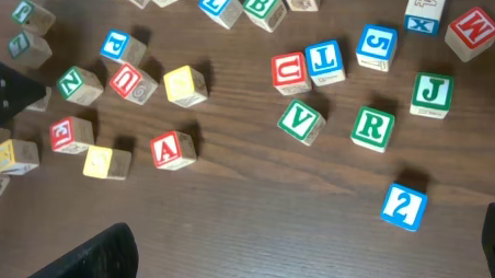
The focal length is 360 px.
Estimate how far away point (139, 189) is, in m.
0.375
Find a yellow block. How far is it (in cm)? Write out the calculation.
Position in the image: (98, 160)
Endpoints: (94, 176), (101, 146)
Size in the image = √((101 - 94)² + (176 - 146)²) = 31 px
Physical size ≈ 3.1 cm
Depth = focal length × physical size / size in the image = 360 × 3.1 / 31 = 36.0 cm
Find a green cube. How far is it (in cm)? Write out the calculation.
Position in the image: (430, 100)
Endpoints: (413, 92), (451, 98)
Size in the image = √((451 - 413)² + (98 - 92)²) = 38 px
Physical size ≈ 3.0 cm
Depth = focal length × physical size / size in the image = 360 × 3.0 / 38 = 28.4 cm
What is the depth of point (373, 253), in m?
0.304
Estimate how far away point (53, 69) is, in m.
0.445
